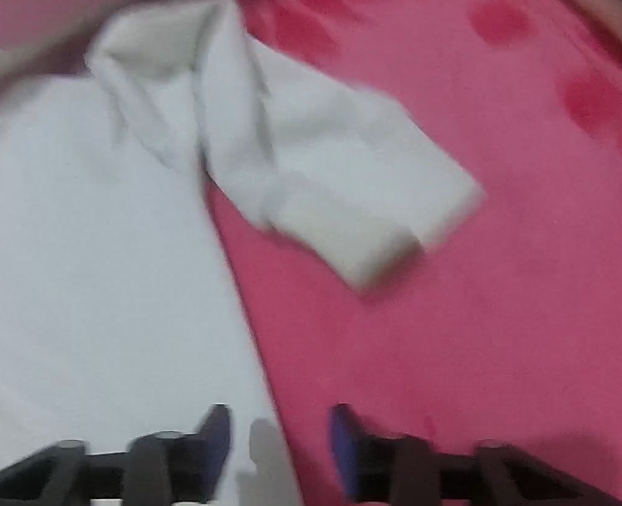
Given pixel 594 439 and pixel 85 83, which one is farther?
pixel 85 83

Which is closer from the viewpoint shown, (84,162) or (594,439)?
(594,439)

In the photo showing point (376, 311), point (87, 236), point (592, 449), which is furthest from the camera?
point (87, 236)

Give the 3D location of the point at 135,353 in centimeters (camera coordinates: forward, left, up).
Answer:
(25.7, 10.6, -5.9)

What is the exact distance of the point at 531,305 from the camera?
20.4 cm

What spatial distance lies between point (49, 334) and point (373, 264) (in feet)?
0.767

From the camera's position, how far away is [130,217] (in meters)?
0.301

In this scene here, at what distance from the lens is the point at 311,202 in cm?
24.7

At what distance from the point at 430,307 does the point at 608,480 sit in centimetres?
12.5

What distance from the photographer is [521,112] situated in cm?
24.8

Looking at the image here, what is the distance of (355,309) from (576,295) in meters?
0.114

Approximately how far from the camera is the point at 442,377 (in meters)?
0.203

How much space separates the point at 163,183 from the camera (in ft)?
0.994

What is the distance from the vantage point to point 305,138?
27.8 cm

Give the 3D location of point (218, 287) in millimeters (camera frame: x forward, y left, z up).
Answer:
(257, 53, -19)

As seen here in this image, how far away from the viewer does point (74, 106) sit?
0.378 meters

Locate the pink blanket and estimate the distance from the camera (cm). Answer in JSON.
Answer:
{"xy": [562, 316], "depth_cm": 19.7}

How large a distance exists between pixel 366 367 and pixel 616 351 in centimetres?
12.6
